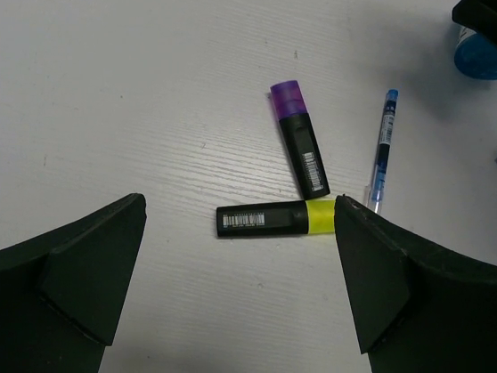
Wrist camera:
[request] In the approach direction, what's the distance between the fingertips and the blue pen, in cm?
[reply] Approx. 10.3 centimetres.
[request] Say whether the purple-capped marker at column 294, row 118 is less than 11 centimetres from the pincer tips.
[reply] No.
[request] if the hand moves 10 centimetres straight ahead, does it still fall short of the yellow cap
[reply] No.
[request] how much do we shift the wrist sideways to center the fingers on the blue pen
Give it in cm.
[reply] Right by 11.7 centimetres.
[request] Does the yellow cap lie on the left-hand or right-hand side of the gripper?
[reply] Right.
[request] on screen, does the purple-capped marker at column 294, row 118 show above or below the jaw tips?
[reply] Above.
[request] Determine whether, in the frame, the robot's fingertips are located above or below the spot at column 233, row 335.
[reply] Above.
